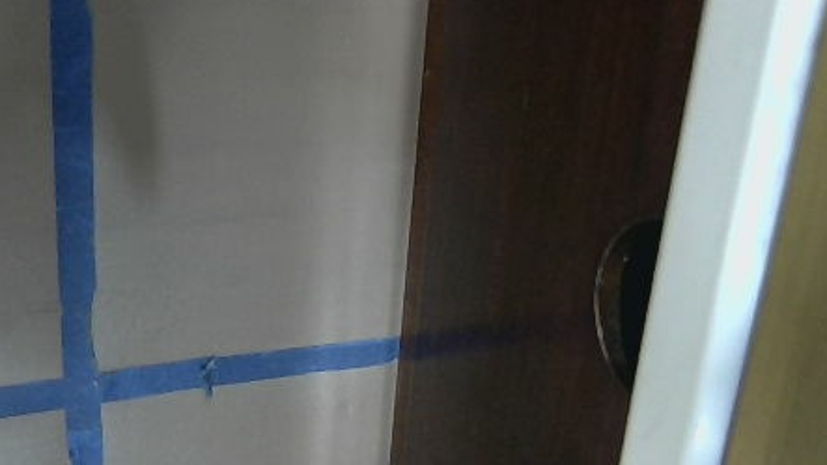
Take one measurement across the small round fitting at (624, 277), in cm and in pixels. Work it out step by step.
Physical span ~ 3.1 cm
Edge pixels: (608, 362), (634, 225)
Apparent span = sqrt((634 - 608)**2 + (362 - 225)**2) = 139 px
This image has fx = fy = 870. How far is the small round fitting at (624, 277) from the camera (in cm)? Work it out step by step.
Distance from the camera = focal length * physical span / apparent span = 870 * 3.1 / 139 = 19.4 cm
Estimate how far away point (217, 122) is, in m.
0.245
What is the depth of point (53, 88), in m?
0.225
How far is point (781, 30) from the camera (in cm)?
10.5
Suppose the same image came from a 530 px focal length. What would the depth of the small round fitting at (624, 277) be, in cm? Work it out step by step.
Distance from the camera = focal length * physical span / apparent span = 530 * 3.1 / 139 = 11.8 cm
